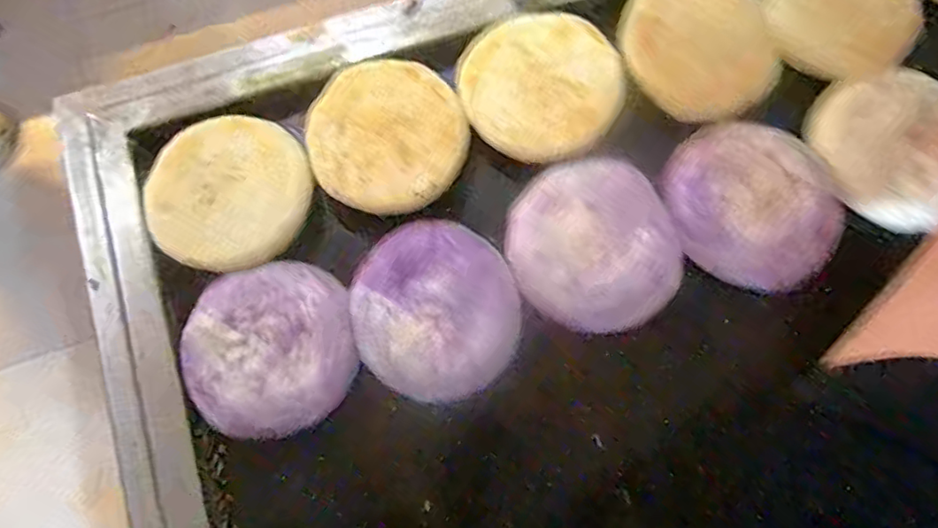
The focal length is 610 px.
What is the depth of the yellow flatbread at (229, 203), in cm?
38.5
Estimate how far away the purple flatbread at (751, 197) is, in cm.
38.2
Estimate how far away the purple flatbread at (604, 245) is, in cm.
37.9
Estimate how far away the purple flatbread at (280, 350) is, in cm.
36.9
